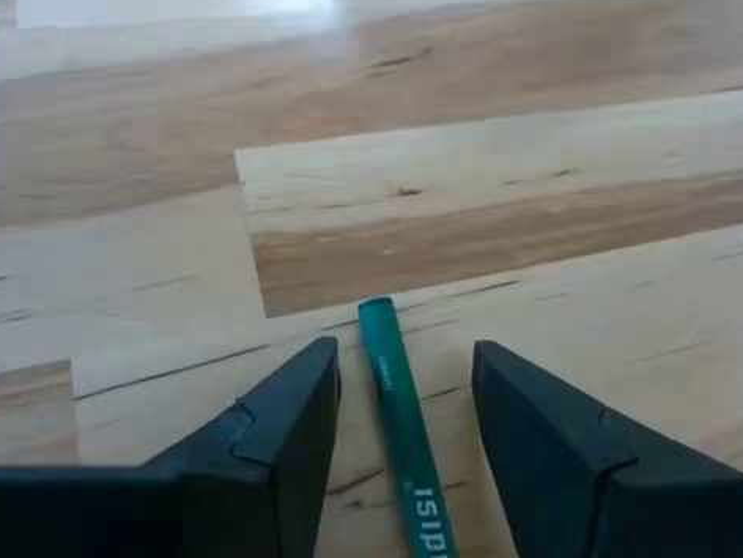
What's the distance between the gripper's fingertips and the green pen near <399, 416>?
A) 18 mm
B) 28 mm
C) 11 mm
B
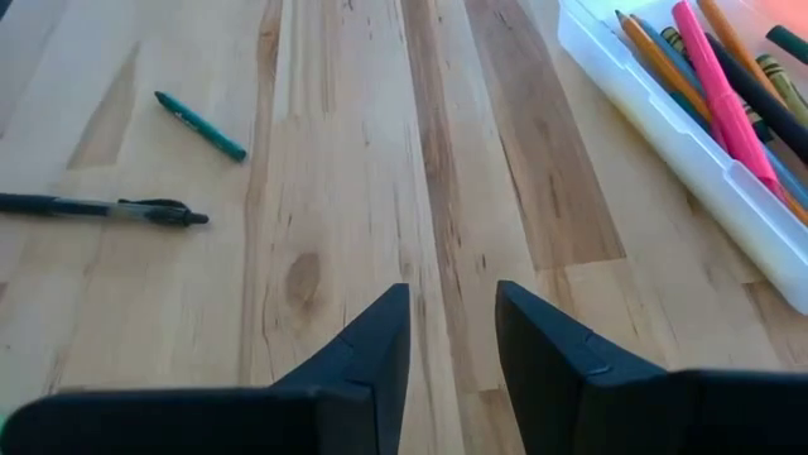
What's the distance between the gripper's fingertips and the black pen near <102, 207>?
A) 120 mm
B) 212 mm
B
